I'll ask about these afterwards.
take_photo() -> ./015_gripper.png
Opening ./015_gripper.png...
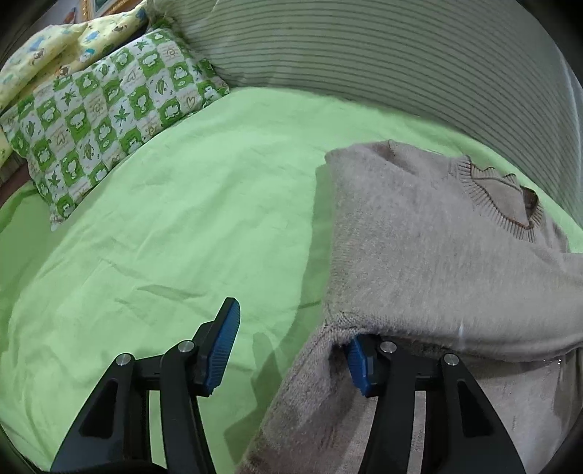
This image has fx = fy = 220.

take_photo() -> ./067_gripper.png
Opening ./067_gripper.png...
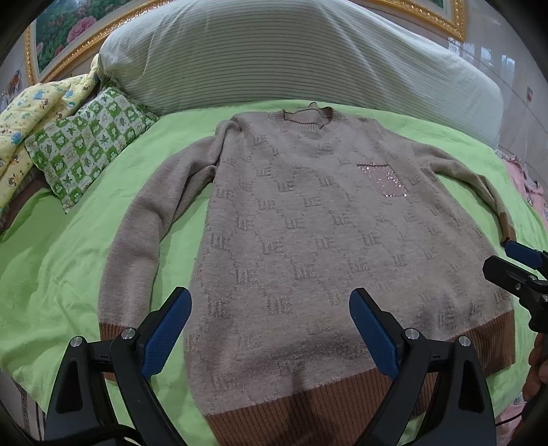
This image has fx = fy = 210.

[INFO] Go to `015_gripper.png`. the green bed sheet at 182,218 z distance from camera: 16.1 centimeters
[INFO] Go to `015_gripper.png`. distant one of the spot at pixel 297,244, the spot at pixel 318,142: the spot at pixel 318,142
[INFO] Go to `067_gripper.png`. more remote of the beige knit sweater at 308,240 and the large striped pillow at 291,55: the large striped pillow
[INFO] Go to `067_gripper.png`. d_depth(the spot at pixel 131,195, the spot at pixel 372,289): 11.0 centimeters
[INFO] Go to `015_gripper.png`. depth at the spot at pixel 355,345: 8.1 centimeters
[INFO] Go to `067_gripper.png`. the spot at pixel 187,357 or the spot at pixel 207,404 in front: the spot at pixel 207,404
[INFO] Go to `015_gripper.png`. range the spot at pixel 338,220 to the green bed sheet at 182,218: 11.7 centimeters
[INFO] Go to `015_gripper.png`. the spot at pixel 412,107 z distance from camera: 21.7 centimeters
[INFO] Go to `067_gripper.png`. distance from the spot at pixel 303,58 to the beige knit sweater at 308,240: 43.6 centimeters
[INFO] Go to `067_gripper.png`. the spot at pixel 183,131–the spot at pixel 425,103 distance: 68.8 centimeters
